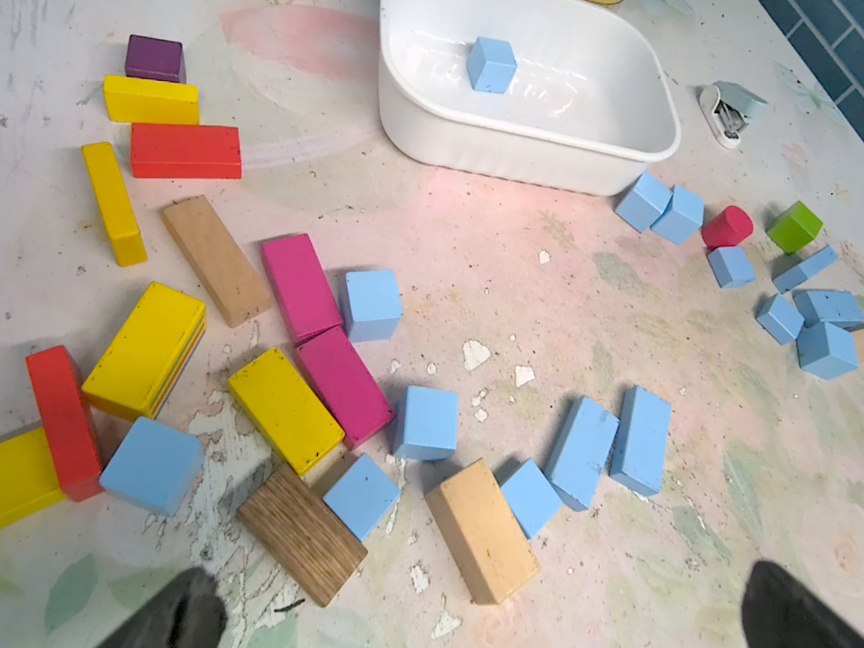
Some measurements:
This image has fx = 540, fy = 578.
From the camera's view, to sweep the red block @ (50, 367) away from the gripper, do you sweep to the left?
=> yes
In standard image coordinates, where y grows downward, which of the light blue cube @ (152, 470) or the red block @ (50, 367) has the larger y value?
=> the light blue cube
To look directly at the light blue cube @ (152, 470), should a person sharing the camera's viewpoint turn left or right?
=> left
